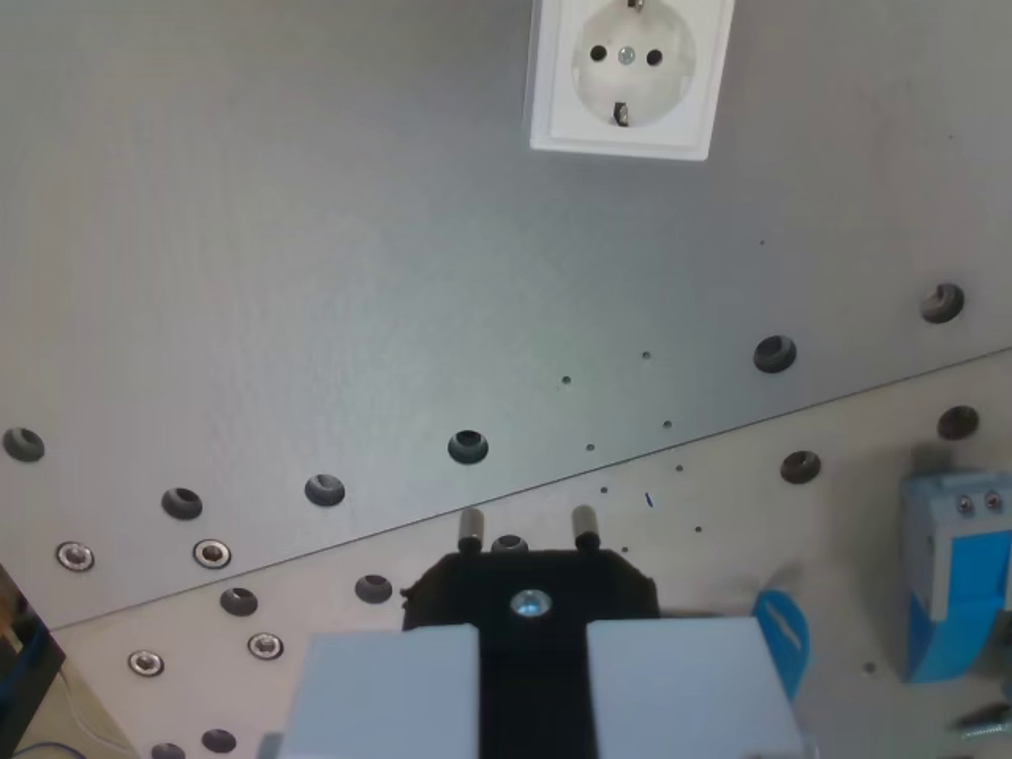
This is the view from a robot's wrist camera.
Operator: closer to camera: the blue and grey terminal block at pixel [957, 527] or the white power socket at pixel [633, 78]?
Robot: the white power socket
